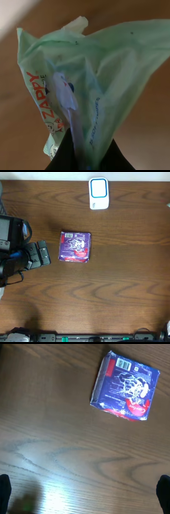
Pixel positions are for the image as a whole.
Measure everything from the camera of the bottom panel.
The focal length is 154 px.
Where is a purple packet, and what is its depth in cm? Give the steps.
Pixel: (125, 386)
Endpoints: (115, 415), (134, 361)
Size in pixels = sqrt((134 - 115)^2 + (415 - 361)^2) = 57 px
True size: about 12.3 cm
Distance = focal length * true size / size in pixels = 154 * 12.3 / 57 = 33.2 cm
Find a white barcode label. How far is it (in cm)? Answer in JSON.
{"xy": [123, 364], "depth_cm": 32.7}
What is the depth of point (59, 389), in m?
0.361
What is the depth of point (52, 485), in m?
0.374
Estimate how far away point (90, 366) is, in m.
0.371
